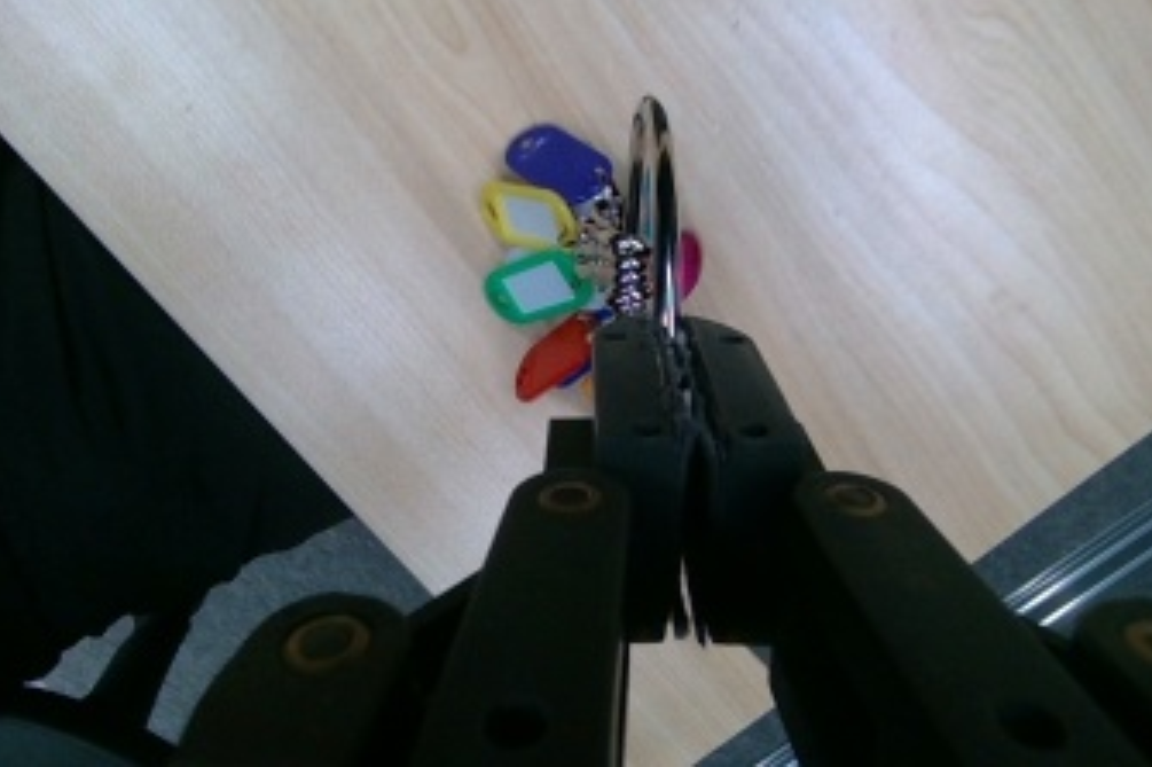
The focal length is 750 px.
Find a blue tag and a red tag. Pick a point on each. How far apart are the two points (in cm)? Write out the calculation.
Blue tag: at (558, 163), depth ≈ 24.9 cm
Red tag: at (558, 359), depth ≈ 25.7 cm
Offset across the image ≈ 6.5 cm
Depth offset = 25.7 - 24.9 = 0.8 cm
Total distance = √(offset across the image² + depth offset²) = √(6.5² + 0.8²) = 6.5 cm
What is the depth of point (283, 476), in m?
0.33
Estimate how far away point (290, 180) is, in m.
0.25
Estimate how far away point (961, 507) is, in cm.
30.1
